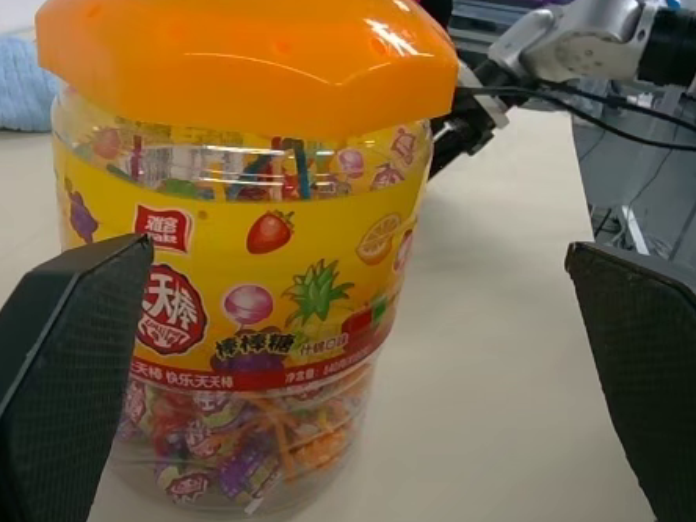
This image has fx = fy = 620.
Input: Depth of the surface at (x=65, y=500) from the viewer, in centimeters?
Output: 6.9cm
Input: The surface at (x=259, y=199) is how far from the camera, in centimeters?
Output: 14.6cm
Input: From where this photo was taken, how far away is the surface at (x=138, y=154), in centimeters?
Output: 14.4cm
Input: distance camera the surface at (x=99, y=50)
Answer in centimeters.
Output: 13.8cm
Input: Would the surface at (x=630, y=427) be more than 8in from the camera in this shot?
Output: no
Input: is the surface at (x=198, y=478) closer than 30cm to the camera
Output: yes
